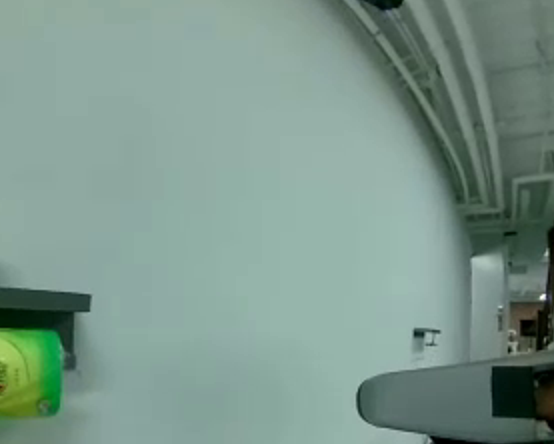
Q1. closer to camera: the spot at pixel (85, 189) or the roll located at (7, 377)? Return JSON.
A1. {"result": "roll located at (7, 377)"}

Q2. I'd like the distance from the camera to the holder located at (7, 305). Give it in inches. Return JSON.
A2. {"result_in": 8.6}

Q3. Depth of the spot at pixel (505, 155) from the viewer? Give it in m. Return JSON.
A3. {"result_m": 2.515}

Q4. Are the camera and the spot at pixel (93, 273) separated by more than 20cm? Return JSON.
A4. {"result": true}

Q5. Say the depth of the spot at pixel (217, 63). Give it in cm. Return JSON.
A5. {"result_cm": 66.5}

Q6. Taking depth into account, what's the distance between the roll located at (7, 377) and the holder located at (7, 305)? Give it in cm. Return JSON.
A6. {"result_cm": 7.2}

